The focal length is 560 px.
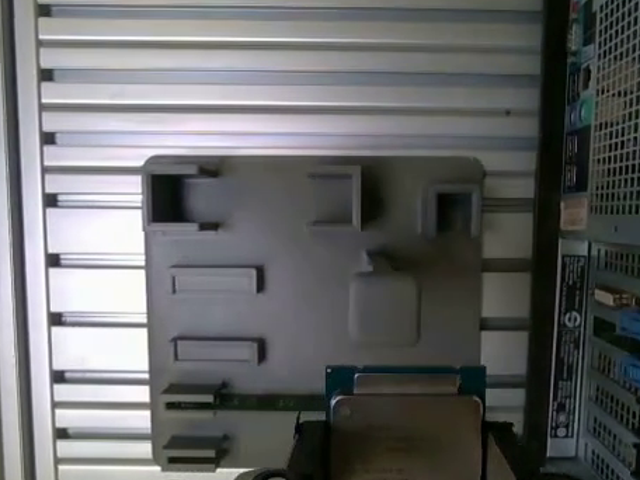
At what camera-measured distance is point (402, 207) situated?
0.355 metres

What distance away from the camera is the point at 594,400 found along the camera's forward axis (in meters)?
0.319

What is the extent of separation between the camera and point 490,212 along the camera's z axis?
357 millimetres

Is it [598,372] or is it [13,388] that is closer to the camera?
[598,372]

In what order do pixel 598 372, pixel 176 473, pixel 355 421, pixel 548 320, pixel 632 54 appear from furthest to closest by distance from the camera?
pixel 176 473 > pixel 548 320 > pixel 598 372 > pixel 632 54 > pixel 355 421

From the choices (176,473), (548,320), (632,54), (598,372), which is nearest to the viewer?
(632,54)

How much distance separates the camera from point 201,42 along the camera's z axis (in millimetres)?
365

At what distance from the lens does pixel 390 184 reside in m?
0.355

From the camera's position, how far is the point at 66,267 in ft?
1.245

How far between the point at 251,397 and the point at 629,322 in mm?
234

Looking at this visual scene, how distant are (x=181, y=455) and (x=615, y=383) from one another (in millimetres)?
264

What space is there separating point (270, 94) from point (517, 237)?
7.28 inches

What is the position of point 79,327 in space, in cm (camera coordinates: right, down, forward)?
(-16.1, 5.9, 38.1)

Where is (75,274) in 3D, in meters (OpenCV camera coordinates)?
(-0.162, 0.023, 0.379)

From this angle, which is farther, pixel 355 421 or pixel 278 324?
pixel 278 324

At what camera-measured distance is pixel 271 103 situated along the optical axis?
36.4 centimetres

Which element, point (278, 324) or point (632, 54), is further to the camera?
point (278, 324)

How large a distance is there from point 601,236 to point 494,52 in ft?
0.471

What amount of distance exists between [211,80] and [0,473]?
127.3cm

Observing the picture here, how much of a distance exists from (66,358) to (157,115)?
6.85 inches

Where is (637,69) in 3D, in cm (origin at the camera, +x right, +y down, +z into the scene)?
(14.5, -7.8, 24.6)

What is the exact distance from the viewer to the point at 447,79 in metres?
0.354

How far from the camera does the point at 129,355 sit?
1.244ft
